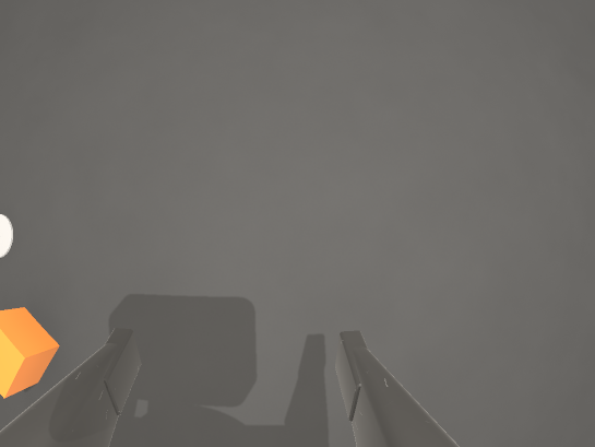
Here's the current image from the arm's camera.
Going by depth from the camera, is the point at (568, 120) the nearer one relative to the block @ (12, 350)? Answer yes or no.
No
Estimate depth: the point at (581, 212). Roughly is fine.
171 millimeters
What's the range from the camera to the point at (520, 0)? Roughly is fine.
190 millimeters
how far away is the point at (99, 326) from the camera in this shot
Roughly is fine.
142 millimeters
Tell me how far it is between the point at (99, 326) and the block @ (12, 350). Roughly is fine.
46 millimeters
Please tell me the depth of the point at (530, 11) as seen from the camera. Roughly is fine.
189 millimeters
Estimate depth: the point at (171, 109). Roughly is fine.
157 millimeters
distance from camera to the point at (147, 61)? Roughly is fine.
159 millimeters
